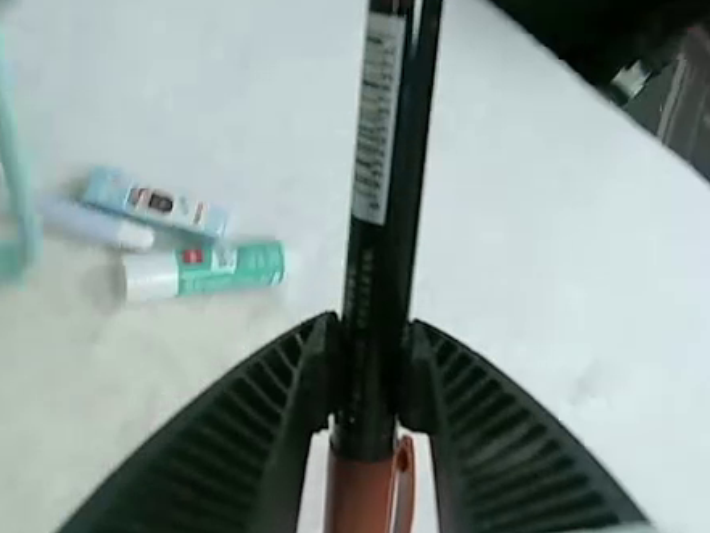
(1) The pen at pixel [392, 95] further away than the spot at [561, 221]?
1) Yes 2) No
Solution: 2) No
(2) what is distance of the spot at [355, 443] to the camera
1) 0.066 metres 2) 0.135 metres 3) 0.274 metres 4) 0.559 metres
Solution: 2) 0.135 metres
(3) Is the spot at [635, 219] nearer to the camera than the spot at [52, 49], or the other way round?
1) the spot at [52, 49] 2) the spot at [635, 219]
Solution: 1) the spot at [52, 49]
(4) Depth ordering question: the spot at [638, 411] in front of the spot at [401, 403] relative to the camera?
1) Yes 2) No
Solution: 2) No
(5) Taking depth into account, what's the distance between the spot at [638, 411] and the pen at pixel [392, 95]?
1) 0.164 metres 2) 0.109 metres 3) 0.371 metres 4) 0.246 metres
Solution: 3) 0.371 metres
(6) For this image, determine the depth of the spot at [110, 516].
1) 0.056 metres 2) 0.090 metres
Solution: 2) 0.090 metres
